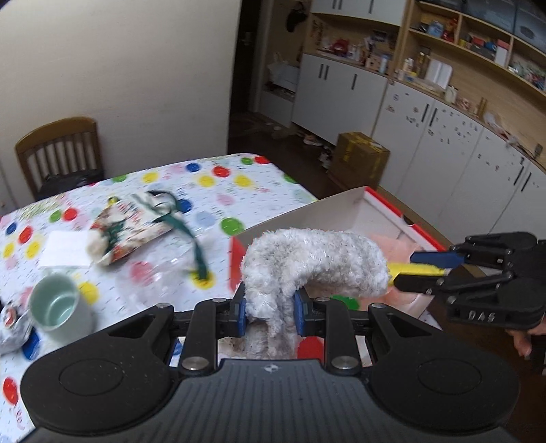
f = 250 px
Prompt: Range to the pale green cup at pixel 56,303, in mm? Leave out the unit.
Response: 263

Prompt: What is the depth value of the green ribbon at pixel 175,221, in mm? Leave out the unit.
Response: 407

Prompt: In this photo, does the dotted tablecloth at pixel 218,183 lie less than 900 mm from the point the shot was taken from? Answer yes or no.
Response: Yes.

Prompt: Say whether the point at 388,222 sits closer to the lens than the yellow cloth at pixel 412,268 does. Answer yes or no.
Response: No.

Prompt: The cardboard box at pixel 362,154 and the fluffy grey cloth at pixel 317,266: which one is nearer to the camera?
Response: fluffy grey cloth

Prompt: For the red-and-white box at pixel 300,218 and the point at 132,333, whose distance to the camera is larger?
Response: red-and-white box at pixel 300,218

